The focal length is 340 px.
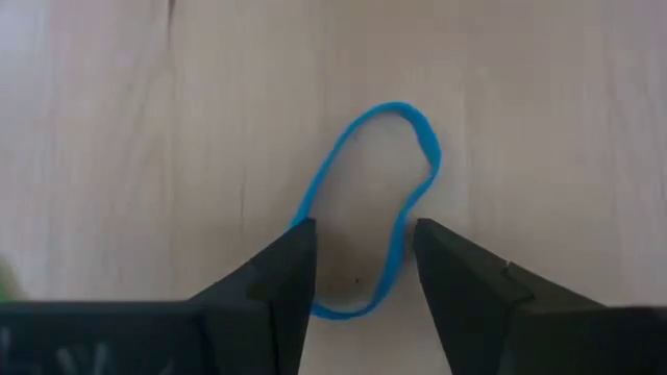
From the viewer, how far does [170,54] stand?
0.371 feet

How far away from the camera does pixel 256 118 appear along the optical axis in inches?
4.36

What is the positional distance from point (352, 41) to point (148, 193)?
84 mm

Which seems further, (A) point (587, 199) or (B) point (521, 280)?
(A) point (587, 199)

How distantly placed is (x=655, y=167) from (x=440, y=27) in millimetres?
81

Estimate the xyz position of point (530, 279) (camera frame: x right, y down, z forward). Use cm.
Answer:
(4.0, 1.9, 6.8)

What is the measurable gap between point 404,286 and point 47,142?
0.417 feet

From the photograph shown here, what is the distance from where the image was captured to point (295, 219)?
0.354 ft

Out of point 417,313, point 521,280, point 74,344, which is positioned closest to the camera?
point 74,344

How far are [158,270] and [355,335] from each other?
0.217 ft

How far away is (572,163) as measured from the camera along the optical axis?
106 millimetres

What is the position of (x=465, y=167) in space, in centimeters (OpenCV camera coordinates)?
(4.3, -0.6, 10.7)

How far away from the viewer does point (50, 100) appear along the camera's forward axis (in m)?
0.113

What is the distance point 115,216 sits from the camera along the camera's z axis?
4.34 inches

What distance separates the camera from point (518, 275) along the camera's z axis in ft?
0.229

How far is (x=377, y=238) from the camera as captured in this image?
10.7 centimetres

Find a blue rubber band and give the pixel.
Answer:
(367, 213)

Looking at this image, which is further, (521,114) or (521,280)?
(521,114)
